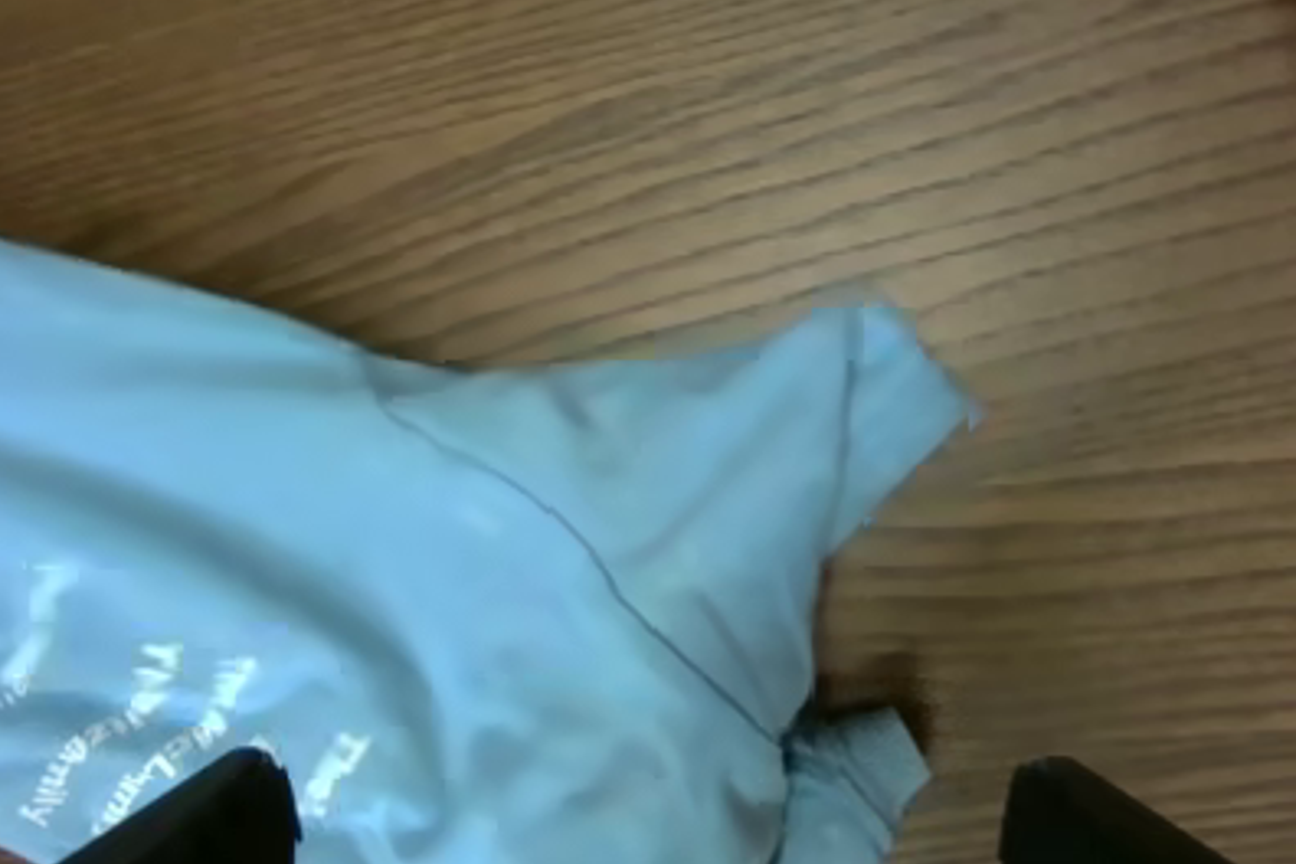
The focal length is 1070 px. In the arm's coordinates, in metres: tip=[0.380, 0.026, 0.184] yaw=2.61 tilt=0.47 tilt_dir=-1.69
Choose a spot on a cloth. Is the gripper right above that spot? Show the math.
Cloth: pixel (60, 535)
Where the gripper would land: (786, 559)
Offset right in the image ≈ -0.185 m
Offset up in the image ≈ 0.003 m
Image right, in the arm's axes = (cos(yaw), sin(yaw)) = (cos(2.61), sin(2.61)) = (-0.862, 0.507)
Image up, in the arm's axes = (-sin(yaw), cos(yaw)) = (-0.507, -0.862)
Move = offset right × image right + offset up × image up = -0.185 × (-0.862, 0.507) + 0.003 × (-0.507, -0.862) = (0.158, -0.096) m
New position = tip + move = (0.380, 0.026) + (0.158, -0.096) = (0.538, -0.070) m
Distance to move = √(0.158² + (-0.096)²) = 0.185 m
Lined up (within 0.02 m)? 0.185 ≥ 0.02, so no
